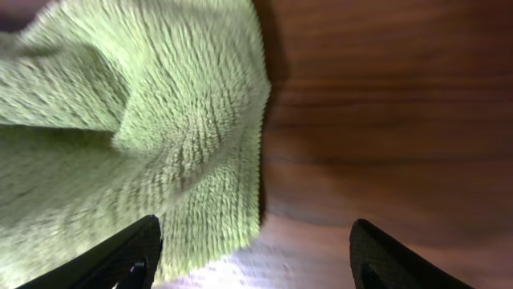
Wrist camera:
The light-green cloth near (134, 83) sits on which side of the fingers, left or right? left
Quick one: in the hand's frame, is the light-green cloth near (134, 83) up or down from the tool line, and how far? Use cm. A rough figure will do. 4 centimeters up
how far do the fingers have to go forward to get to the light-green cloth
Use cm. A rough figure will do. roughly 6 centimeters
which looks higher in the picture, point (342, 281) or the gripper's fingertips the gripper's fingertips
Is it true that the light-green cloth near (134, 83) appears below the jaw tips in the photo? no
